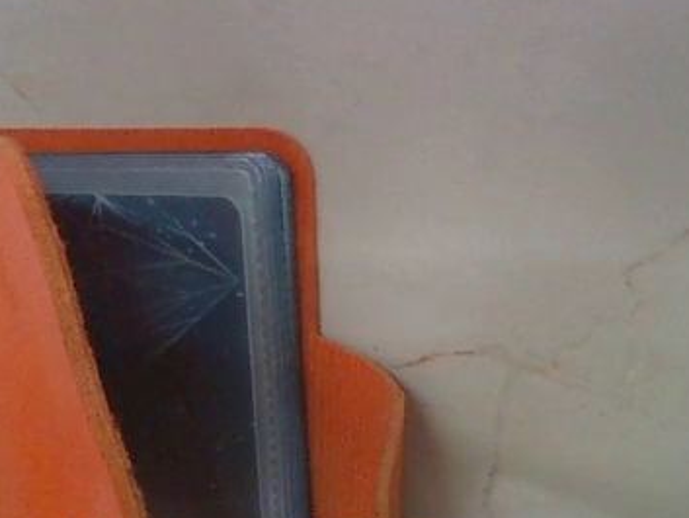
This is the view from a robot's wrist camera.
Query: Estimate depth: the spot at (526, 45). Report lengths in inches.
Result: 3.7 in
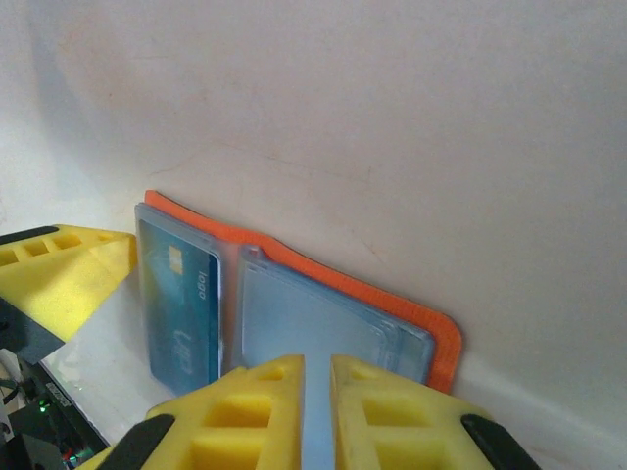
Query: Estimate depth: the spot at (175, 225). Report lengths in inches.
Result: 6.1 in
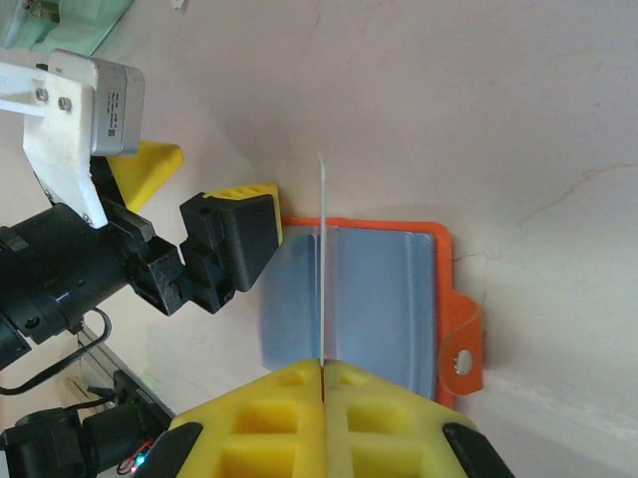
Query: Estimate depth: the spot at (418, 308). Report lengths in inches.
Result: 7.4 in
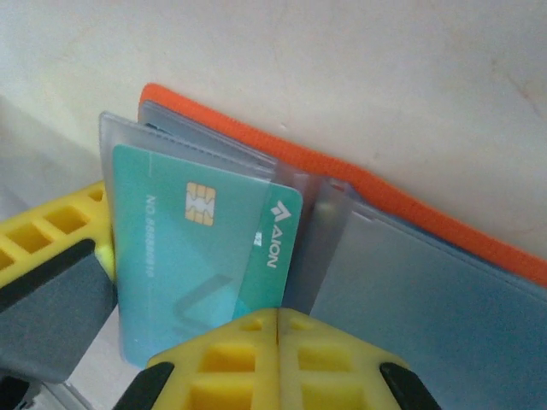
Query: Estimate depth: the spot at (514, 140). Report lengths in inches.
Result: 2.6 in
